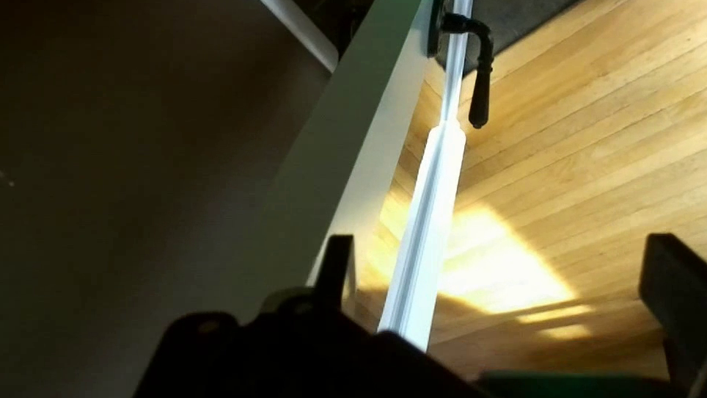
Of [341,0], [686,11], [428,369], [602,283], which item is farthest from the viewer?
[602,283]

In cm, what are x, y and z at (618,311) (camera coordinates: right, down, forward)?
(100.3, 42.7, 196.3)

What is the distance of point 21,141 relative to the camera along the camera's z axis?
0.873 meters

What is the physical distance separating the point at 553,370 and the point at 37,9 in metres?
2.275

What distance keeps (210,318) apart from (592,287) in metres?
2.043

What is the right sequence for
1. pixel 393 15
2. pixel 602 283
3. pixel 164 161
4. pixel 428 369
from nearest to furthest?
pixel 428 369 < pixel 393 15 < pixel 164 161 < pixel 602 283

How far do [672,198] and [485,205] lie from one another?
0.583 metres

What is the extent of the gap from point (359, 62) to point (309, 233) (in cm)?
14.0

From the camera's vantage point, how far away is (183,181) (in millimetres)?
1054

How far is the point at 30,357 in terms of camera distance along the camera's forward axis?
0.775 metres

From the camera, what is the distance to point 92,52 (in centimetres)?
101.6

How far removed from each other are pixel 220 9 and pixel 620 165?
3.897 feet

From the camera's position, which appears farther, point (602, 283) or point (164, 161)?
point (602, 283)

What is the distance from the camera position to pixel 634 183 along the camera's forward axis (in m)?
1.560

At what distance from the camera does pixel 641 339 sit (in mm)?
2038

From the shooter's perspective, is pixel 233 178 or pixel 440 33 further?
pixel 233 178

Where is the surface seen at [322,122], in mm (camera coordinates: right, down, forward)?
(-16, -40, 283)

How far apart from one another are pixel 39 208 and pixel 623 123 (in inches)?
54.62

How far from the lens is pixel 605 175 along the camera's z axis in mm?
1578

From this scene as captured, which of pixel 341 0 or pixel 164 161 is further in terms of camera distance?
pixel 341 0

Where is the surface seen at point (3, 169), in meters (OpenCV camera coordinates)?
(-0.513, -0.044, 0.839)

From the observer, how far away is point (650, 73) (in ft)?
4.398

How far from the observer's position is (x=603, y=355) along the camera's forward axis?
85.62 inches
